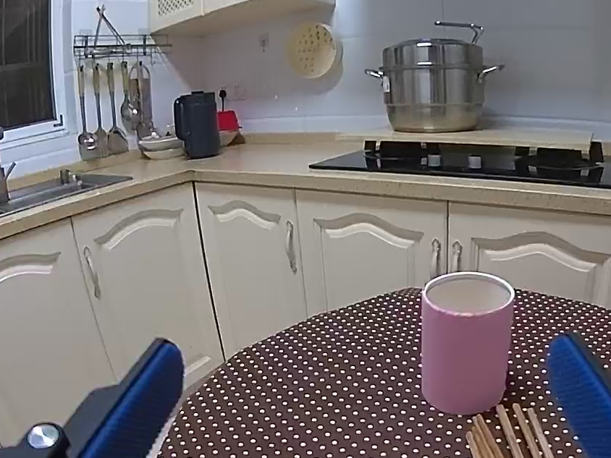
[request] Based on this photo, what's the distance between the pink cup at (467, 369) and the spoon at (89, 147) in centimetres? Just the number.
[reply] 168.1
[request] Please work out how wide the pink cup at (467, 369) is. Measure in centimetres. Just the number.
[reply] 7.7
[request] the spoon at (89, 147) vs the steel pot at (431, 78), which is further away
[reply] spoon
[request] depth of the light wooden chopstick at (547, 451)
Measure in centimetres. Just the number.
[reply] 30.4
